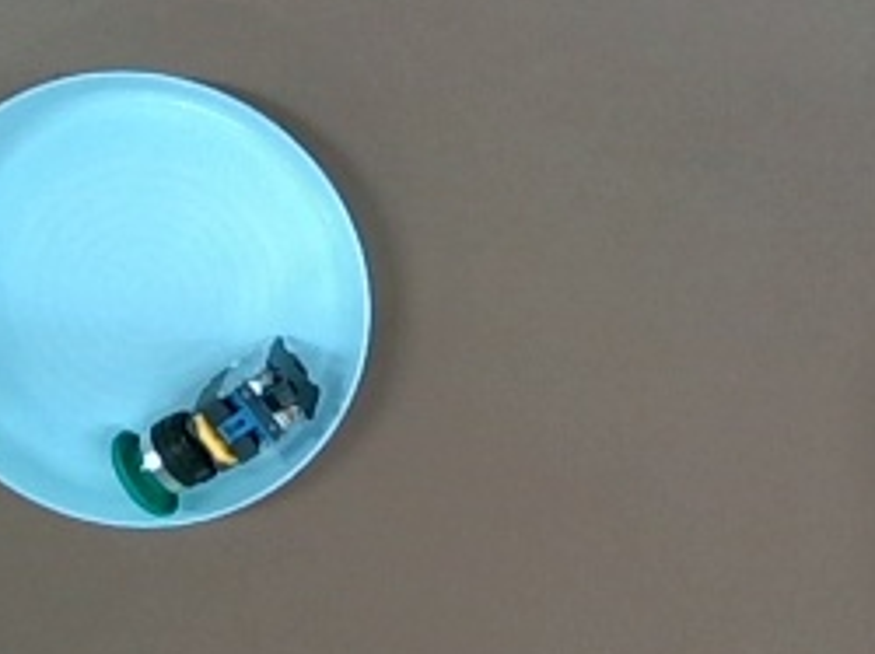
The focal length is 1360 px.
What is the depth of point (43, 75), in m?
0.532
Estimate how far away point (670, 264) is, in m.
0.547
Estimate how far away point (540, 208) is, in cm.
54.2
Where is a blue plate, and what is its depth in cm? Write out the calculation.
Pixel: (124, 225)
Edge pixels: (134, 75), (134, 526)
Apparent size = 526 − 75 = 451 px
Physical size ≈ 18.2 cm
Distance from the camera = focal length × physical size ÷ apparent size = 1360 × 18.2 ÷ 451 = 54.9 cm
